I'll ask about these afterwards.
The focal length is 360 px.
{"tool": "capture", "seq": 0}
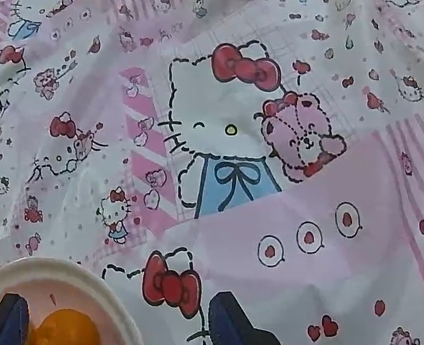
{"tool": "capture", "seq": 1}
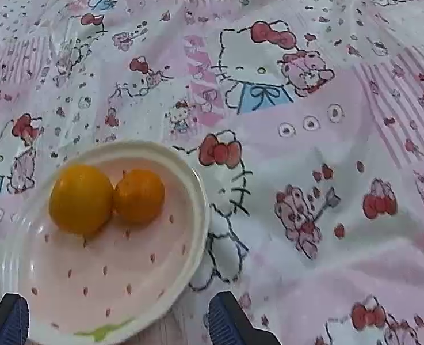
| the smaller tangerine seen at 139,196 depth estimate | 28.1 centimeters |
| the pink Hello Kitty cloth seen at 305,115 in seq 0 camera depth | 21.2 centimeters |
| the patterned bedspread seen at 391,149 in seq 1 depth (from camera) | 25.3 centimeters |
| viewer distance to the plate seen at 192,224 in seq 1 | 26.6 centimeters |
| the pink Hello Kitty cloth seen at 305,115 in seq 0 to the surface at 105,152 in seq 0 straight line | 14.9 centimeters |
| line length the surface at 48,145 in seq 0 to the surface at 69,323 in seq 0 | 15.8 centimeters |
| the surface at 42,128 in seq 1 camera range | 39.0 centimeters |
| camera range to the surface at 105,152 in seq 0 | 26.1 centimeters |
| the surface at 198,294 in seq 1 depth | 24.0 centimeters |
